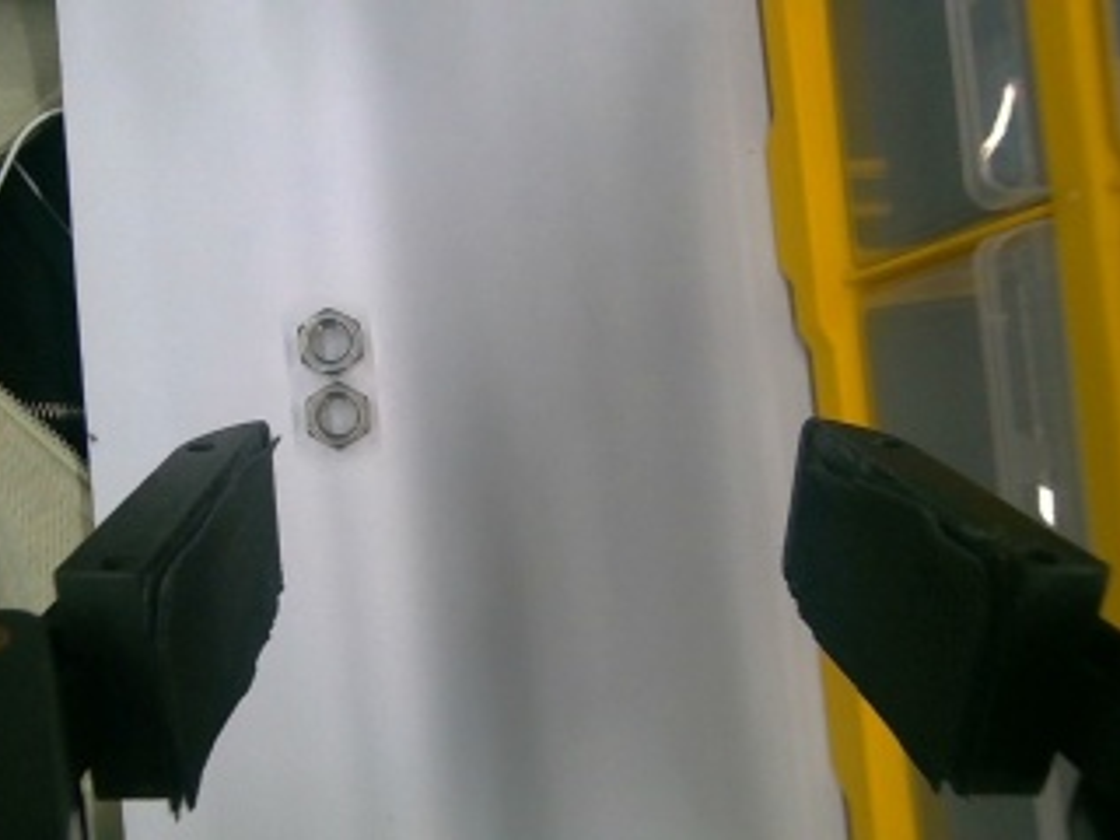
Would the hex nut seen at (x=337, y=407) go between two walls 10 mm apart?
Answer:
no
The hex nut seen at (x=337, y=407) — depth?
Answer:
about 0.266 m
